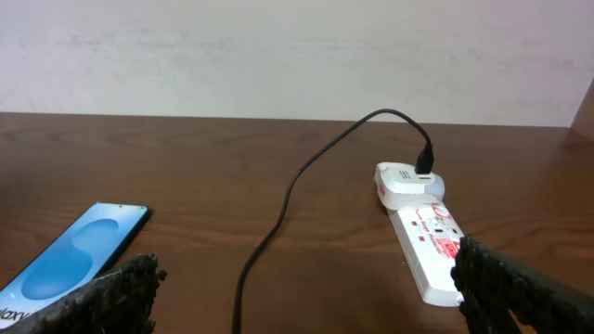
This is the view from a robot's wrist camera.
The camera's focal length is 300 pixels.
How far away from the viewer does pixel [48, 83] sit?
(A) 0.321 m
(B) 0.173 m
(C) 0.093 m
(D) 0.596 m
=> D
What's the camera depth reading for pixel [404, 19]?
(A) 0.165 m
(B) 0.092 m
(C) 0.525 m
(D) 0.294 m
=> C
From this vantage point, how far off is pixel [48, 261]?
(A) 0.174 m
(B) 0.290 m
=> B
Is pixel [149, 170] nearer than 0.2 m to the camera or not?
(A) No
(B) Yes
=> A
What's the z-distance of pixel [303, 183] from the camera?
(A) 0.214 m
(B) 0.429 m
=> B
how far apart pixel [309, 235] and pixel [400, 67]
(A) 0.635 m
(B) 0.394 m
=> B
